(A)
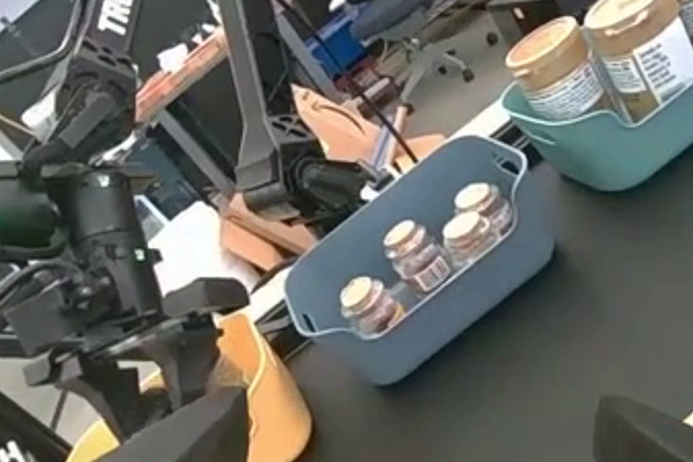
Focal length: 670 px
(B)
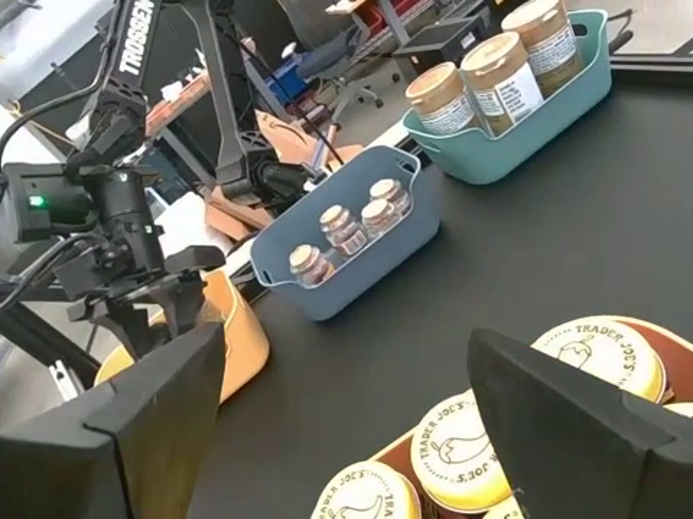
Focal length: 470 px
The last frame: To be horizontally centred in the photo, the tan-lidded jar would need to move left.
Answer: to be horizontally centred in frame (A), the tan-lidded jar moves left.
